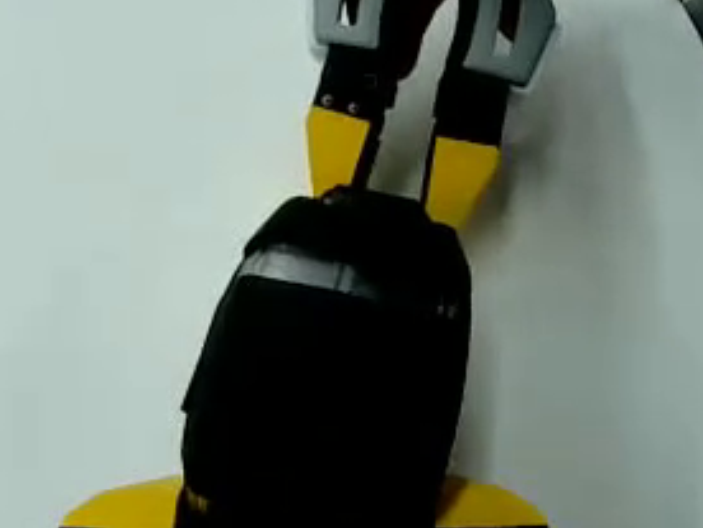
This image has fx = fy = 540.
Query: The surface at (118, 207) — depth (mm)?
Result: ~197 millimeters
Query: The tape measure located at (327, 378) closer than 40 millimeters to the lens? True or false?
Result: false
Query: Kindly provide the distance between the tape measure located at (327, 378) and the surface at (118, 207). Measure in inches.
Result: ~6.1 inches
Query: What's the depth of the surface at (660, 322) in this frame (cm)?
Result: ~17.7 centimeters
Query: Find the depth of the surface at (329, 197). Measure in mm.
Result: ~97 millimeters
